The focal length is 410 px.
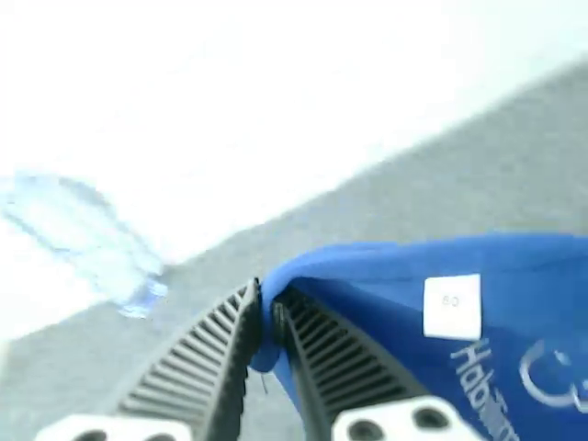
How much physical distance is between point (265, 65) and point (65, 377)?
449 millimetres

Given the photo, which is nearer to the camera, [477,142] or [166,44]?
[166,44]

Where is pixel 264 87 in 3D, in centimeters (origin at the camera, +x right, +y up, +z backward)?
(-3.2, 15.2, -47.1)

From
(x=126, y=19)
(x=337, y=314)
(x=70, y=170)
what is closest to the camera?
(x=337, y=314)

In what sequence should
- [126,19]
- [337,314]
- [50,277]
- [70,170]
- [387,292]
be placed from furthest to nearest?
[50,277], [70,170], [126,19], [387,292], [337,314]

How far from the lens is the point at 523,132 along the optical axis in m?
0.499

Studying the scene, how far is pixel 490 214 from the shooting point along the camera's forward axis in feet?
1.436

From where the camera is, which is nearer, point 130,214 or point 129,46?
point 129,46

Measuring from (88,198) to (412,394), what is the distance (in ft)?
1.667

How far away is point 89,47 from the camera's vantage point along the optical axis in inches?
16.05

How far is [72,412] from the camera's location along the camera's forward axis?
18.68 inches

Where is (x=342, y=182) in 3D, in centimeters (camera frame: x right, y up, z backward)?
(6.9, 5.4, -57.0)

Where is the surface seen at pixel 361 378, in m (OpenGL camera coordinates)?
(0.015, -0.033, -0.089)

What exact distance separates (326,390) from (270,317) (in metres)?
0.042

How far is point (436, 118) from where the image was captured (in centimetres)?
54.5

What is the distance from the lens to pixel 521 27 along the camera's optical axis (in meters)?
0.494

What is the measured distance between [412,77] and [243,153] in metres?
0.226

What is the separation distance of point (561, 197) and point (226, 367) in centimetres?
43.6

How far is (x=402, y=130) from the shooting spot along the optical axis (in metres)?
0.545

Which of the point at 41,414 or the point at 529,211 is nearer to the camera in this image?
the point at 529,211

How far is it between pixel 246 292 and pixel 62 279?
541 millimetres

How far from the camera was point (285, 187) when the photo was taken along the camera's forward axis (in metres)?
0.558

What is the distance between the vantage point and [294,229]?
543mm
